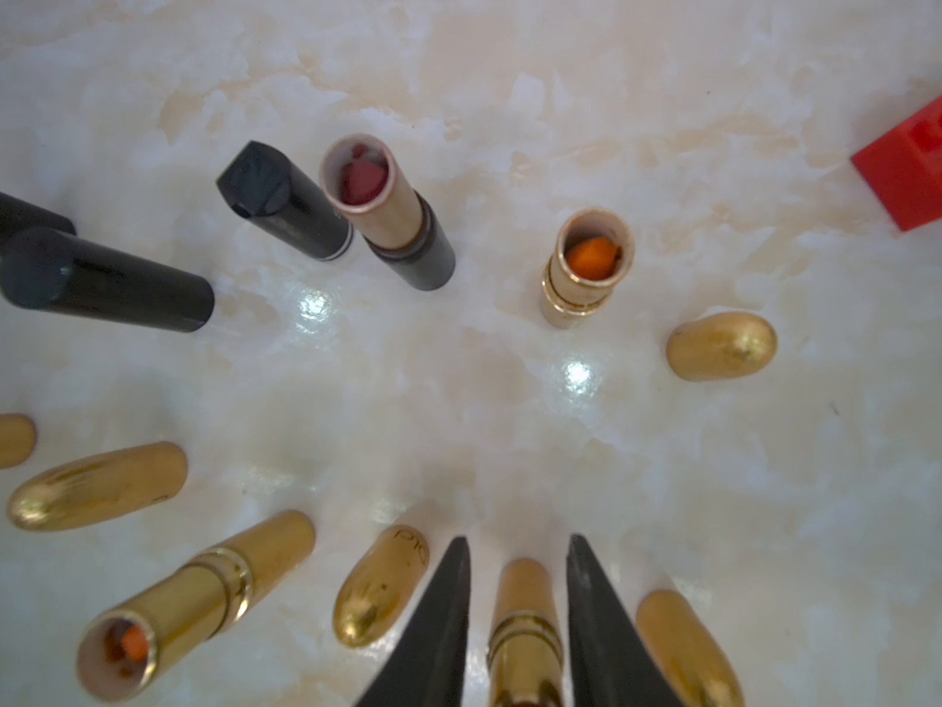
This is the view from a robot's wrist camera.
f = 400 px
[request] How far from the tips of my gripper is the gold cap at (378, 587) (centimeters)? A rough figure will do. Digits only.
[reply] 4
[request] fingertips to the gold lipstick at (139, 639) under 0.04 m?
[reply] no
